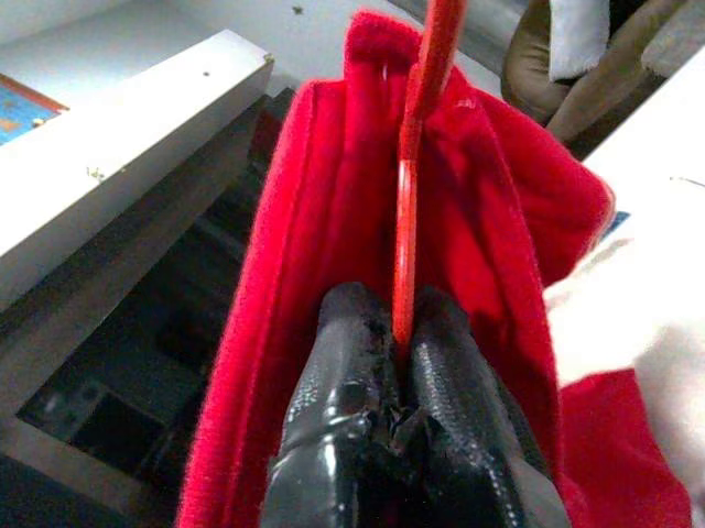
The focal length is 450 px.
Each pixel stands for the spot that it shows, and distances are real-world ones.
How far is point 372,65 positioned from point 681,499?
0.625 feet

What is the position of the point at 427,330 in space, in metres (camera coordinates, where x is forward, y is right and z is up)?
(0.074, 0.013, -0.011)

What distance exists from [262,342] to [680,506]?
0.585 ft

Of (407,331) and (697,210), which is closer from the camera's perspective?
(407,331)

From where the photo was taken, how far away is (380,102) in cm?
11.4

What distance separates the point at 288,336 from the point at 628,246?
312 millimetres

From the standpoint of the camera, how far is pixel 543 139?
0.137 metres

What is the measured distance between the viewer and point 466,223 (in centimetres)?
11.6

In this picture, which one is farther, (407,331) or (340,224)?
(340,224)

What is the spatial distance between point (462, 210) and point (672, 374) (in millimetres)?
156

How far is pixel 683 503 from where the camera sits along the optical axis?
0.546 ft

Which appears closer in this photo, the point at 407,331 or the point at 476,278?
the point at 407,331

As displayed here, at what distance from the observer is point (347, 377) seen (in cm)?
6.2

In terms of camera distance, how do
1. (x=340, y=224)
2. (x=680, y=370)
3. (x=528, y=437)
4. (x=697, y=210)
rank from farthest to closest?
(x=697, y=210) → (x=680, y=370) → (x=340, y=224) → (x=528, y=437)

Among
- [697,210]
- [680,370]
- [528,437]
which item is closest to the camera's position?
[528,437]

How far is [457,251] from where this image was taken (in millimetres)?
117

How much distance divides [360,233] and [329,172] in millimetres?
16

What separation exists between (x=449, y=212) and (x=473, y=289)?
0.021 meters

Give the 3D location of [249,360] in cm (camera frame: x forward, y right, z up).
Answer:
(8.4, -1.9, -1.9)

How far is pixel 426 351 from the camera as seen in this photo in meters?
0.069

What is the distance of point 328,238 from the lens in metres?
0.099

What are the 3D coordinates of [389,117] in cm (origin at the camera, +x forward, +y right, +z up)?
(11.3, 1.0, 3.7)

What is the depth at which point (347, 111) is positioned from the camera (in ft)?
0.363
